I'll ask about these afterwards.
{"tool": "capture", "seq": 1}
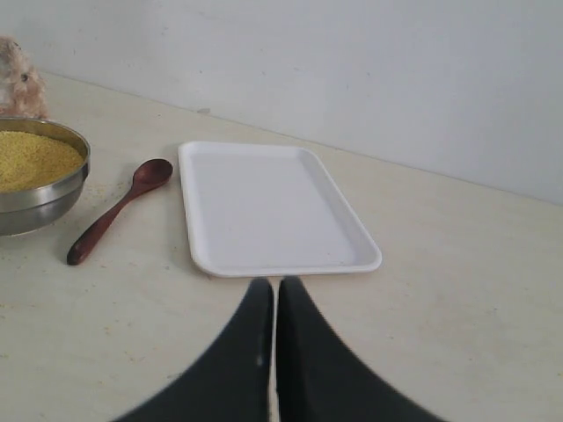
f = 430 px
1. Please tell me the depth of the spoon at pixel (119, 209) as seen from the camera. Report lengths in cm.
Around 43.5 cm
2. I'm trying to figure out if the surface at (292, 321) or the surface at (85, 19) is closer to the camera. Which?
The surface at (292, 321)
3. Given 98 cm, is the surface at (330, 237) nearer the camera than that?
Yep
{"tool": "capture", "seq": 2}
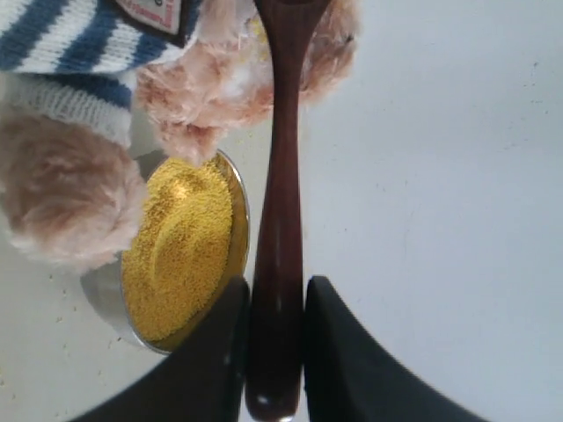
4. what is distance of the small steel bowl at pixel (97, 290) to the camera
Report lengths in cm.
Around 24.7 cm
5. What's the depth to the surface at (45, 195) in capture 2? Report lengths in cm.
Around 13.2 cm
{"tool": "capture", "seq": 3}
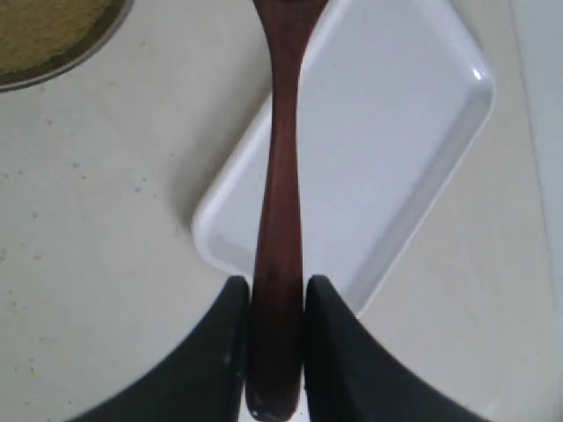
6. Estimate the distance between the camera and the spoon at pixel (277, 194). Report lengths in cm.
Around 10.7 cm
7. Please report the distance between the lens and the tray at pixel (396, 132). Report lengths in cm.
Around 36.2 cm
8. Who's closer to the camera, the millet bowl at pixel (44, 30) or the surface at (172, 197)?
The millet bowl at pixel (44, 30)
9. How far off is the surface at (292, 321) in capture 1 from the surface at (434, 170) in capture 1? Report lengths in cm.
Around 64.1 cm
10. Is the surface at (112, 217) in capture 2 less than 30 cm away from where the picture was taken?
Yep
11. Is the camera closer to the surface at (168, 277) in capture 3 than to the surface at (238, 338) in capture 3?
Nope
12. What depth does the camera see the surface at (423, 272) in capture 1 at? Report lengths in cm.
Around 46.1 cm
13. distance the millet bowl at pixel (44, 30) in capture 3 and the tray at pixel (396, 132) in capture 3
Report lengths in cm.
Around 26.6 cm
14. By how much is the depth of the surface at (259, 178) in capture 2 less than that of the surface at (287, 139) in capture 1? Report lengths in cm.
18.0 cm
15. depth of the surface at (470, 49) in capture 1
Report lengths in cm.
Around 57.9 cm
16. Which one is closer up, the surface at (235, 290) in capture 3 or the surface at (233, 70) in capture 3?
The surface at (235, 290) in capture 3
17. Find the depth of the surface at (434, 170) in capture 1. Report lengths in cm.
Around 68.2 cm
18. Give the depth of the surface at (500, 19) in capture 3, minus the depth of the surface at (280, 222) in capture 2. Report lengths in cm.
28.7 cm
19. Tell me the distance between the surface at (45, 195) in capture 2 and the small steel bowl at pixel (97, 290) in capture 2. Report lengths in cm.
Around 13.2 cm
